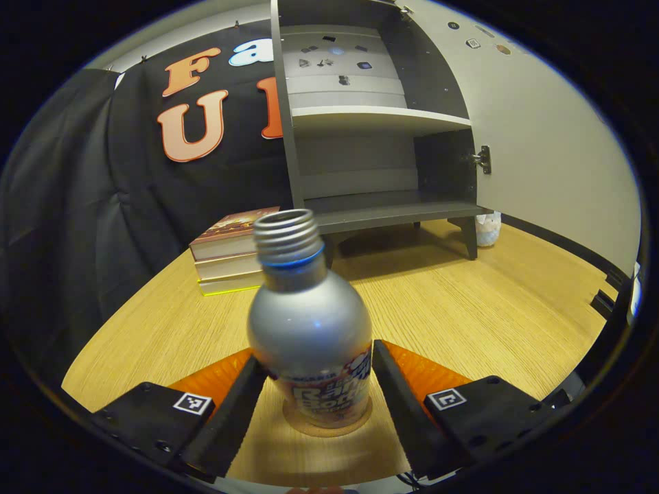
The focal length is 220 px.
> How far does the camera sit from pixel <384, 210>?
38.2 centimeters
> Give me the direct distance from the capless bottle at pixel <311, 330> to the wooden table at pixel <495, 323>.
29.9 centimeters
> Camera distance of pixel <306, 145>?
52.3 centimeters
> Distance of pixel <136, 245> from the lens?
65.6 centimeters
> How far from the camera would you say the capless bottle at pixel <311, 330> is?
9.1 centimeters
> Camera-to-pixel <185, 311> range?
34.4 centimeters
> How far from the camera would you say the wooden table at pixel <495, 323> is?
23.5 centimeters
> How far back from the lens is pixel <165, 342>?
25.5 centimeters
